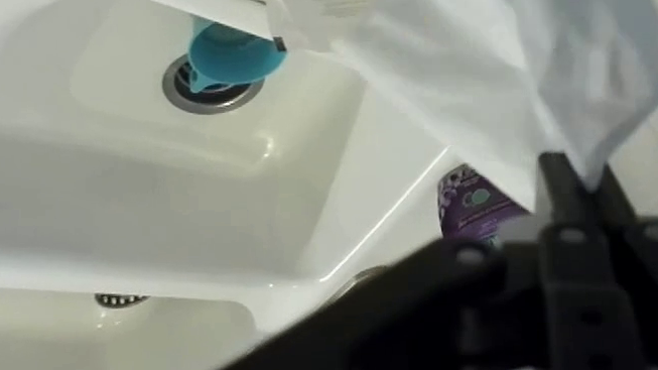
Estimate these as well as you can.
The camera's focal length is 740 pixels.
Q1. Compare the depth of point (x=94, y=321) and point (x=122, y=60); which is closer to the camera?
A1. point (x=122, y=60)

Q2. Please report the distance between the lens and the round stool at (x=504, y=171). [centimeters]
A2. can't see any round stool

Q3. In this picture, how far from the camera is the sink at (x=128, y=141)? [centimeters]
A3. 90.4 cm

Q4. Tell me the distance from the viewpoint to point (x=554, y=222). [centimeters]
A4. 13.5 cm

